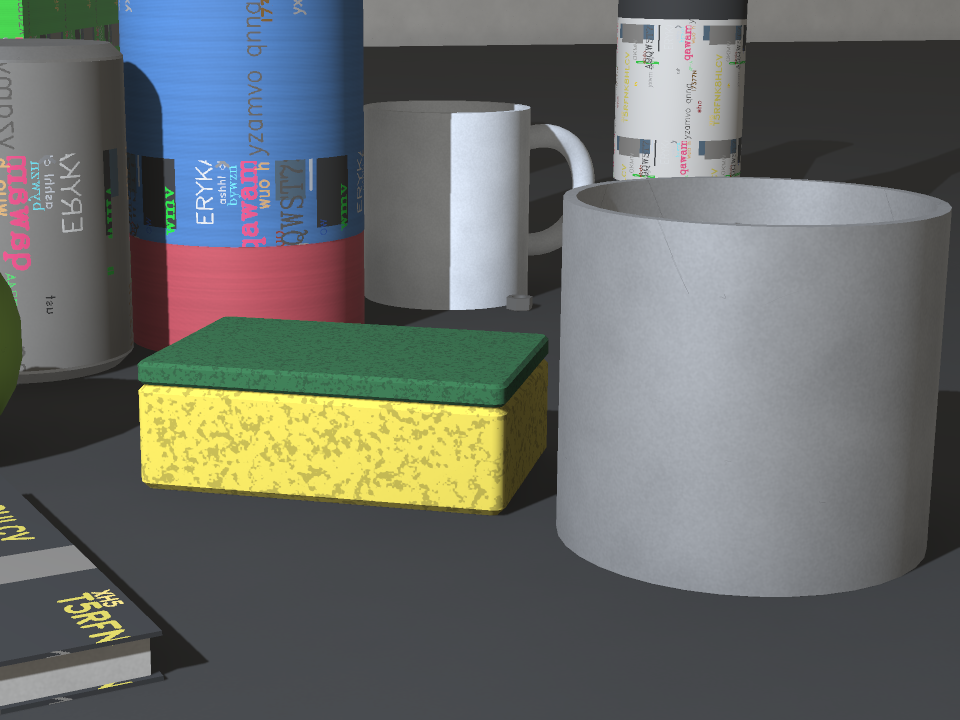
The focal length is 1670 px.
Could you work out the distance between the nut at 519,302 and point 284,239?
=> 128 mm
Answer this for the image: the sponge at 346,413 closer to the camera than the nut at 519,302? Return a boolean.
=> true
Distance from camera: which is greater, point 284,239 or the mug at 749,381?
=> point 284,239
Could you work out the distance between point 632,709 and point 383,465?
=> 131 mm
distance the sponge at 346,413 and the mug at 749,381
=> 113 mm
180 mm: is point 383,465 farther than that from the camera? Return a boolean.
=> true
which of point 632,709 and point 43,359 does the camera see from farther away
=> point 43,359
